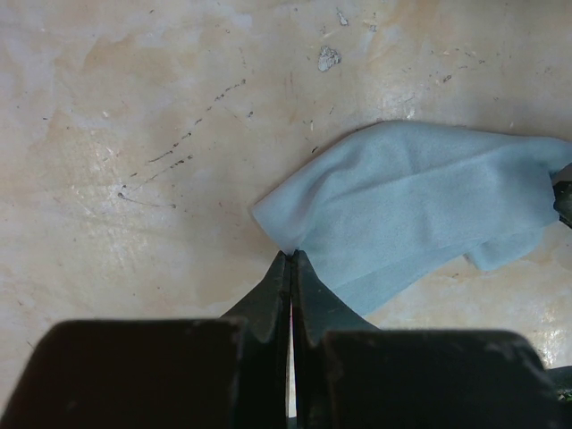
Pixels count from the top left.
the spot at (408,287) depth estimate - 6.4 inches.
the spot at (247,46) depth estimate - 5.1 inches.
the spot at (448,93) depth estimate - 5.4 inches.
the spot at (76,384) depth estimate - 1.2 inches.
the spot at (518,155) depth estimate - 5.6 inches.
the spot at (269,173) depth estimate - 5.6 inches.
